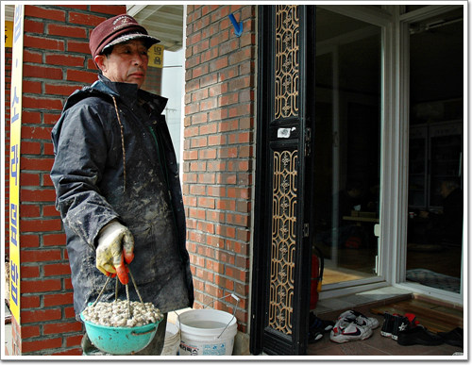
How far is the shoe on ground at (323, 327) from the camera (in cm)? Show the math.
Edges: (312, 311), (312, 343)
Actual size across the line of sight ≈ 26.7 cm
Size in the image = 343 - 311 = 32 px
Focal length ≈ 440 px
Distance from the camera = focal length * actual size / size in the image = 440 * 26.7 / 32 = 367.1 cm
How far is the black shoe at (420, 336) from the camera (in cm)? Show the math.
Edges: (397, 339), (443, 339)
Actual size across the line of sight ≈ 37.6 cm
Size in the image = 443 - 397 = 46 px
Distance from the camera = focal length * actual size / size in the image = 440 * 37.6 / 46 = 359.7 cm
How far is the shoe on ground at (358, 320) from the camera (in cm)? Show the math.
Edges: (340, 314), (379, 325)
Actual size across the line of sight ≈ 35.6 cm
Size in the image = sqrt((379 - 340)^2 + (325 - 314)^2) = 41 px
Distance from the camera = focal length * actual size / size in the image = 440 * 35.6 / 41 = 382.0 cm
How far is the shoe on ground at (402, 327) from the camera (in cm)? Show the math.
Edges: (397, 314), (397, 340)
Actual size across the line of sight ≈ 21.8 cm
Size in the image = 340 - 314 = 26 px
Distance from the camera = focal length * actual size / size in the image = 440 * 21.8 / 26 = 368.9 cm
